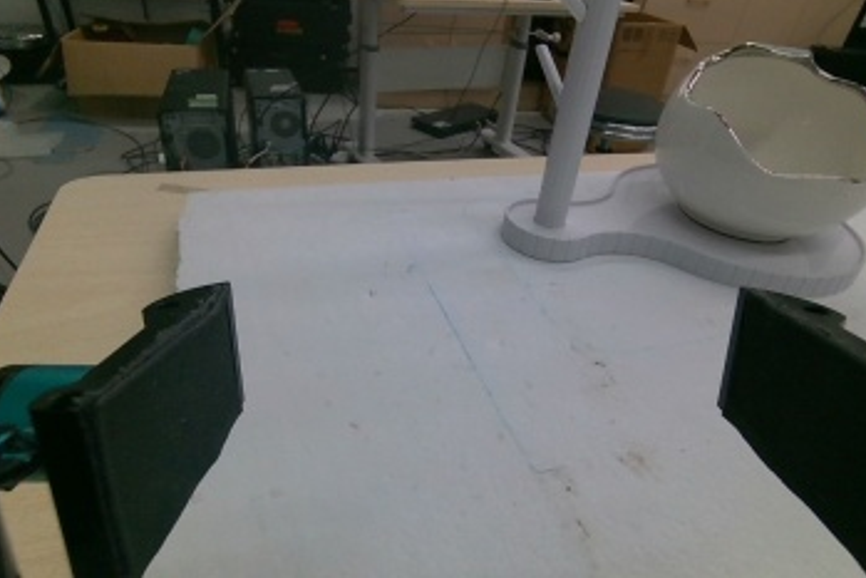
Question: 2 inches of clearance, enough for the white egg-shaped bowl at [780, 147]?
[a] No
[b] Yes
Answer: a

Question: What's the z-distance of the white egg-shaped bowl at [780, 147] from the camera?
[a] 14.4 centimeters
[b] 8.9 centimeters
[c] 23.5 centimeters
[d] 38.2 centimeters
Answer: d

